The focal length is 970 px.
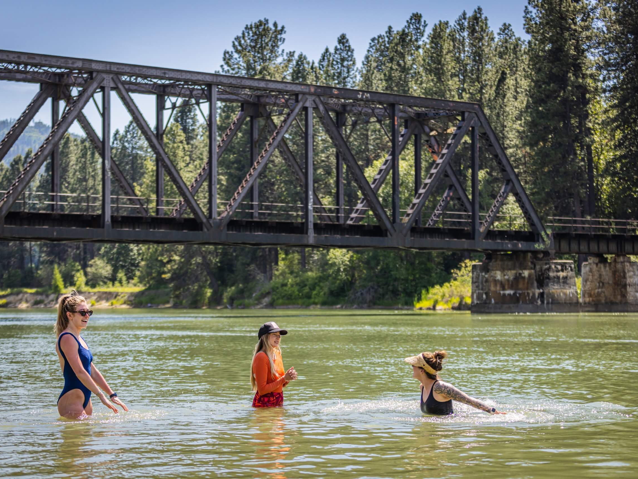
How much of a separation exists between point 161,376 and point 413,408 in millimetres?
7395

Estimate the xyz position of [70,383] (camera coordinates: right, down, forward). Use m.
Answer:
(-2.92, 1.69, 11.31)

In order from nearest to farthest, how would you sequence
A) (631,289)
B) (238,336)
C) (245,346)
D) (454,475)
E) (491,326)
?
(454,475) → (245,346) → (238,336) → (491,326) → (631,289)

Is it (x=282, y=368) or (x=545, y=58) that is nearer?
(x=282, y=368)

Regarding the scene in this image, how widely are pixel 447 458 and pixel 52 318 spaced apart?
58659mm

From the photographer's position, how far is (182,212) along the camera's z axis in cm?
4618

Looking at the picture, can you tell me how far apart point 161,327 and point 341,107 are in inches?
587

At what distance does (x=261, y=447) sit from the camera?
1055 cm

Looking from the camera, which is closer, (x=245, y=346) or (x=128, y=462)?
(x=128, y=462)

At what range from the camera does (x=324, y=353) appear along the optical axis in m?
26.4

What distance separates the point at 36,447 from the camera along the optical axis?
10.6 metres

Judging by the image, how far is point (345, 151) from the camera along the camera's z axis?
153 feet

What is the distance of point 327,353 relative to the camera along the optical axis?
2665cm

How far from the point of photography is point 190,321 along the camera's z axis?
56.3 metres

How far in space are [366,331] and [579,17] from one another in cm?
4797

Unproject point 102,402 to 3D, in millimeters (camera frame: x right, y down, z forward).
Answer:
(-2426, 1827, 10806)

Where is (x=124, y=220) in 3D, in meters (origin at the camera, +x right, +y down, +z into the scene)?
(-8.77, -0.87, 43.55)

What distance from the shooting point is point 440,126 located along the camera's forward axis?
188ft

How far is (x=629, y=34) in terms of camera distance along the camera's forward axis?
74.8m

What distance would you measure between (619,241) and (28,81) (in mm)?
37628

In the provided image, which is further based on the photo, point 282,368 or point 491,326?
point 491,326

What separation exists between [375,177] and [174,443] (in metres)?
43.5

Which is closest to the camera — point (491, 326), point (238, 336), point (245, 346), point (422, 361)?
point (422, 361)
